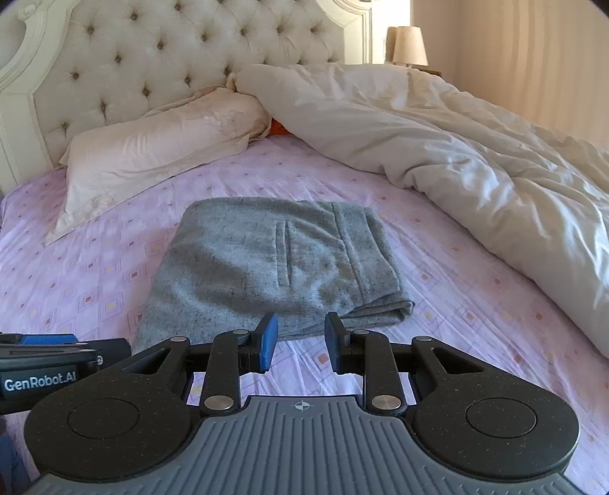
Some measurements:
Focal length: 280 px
(1) What depth would a depth sensor at the camera report for the tufted headboard at (160, 50)? Use a full sentence.
Solution: The tufted headboard at (160, 50) sits 73.2 cm from the camera.
(2) How far into the scene is the rumpled cream duvet at (457, 152), counting from the camera? Use a full sentence.
Solution: By my estimate, the rumpled cream duvet at (457, 152) is 49.4 cm from the camera.
(3) Give me the depth of the spot at pixel (544, 300). Use a full sentence.
Solution: From where the picture was taken, the spot at pixel (544, 300) is about 31.4 cm away.
(4) Tell me the distance from the viewpoint to the spot at pixel (281, 219). Use a full sentence.
Solution: The estimated depth of the spot at pixel (281, 219) from the camera is 38.3 cm.
